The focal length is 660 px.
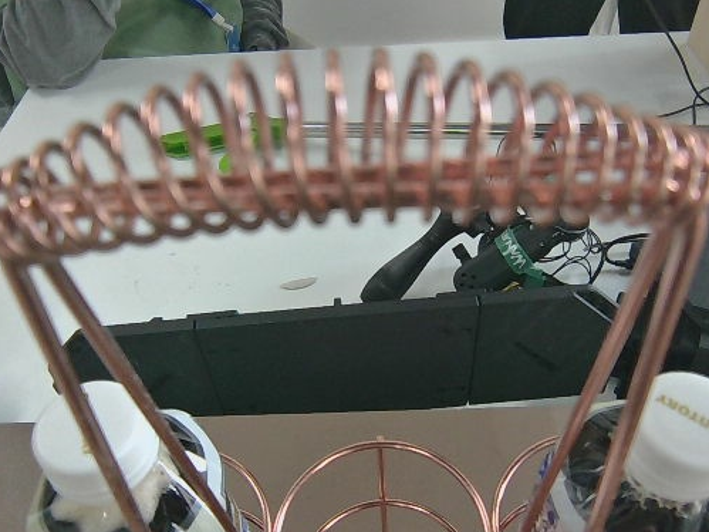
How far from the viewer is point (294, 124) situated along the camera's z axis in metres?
0.105

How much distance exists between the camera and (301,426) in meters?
0.419

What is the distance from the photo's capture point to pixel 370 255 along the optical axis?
2.223 feet

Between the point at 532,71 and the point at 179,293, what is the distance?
0.569 m

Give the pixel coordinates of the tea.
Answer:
[691,435]

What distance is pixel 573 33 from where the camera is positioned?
4.173 feet

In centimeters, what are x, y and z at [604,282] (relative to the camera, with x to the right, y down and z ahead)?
(23.2, 1.5, 60.8)

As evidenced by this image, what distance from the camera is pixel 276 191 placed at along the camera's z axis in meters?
0.089

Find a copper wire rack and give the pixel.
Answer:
[343, 168]

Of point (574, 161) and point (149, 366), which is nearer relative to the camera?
point (574, 161)

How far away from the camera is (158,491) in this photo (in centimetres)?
20.0

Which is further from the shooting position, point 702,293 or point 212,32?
point 212,32

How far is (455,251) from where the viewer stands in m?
0.608

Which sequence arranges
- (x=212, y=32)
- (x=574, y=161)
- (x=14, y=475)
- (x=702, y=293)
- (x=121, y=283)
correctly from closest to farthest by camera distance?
(x=574, y=161)
(x=14, y=475)
(x=702, y=293)
(x=121, y=283)
(x=212, y=32)

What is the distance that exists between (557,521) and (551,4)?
1.212 metres

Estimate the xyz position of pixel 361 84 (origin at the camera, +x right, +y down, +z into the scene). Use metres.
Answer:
(0.010, -0.245, 0.908)

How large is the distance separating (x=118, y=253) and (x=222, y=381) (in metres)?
0.298

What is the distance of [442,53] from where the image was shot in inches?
37.77
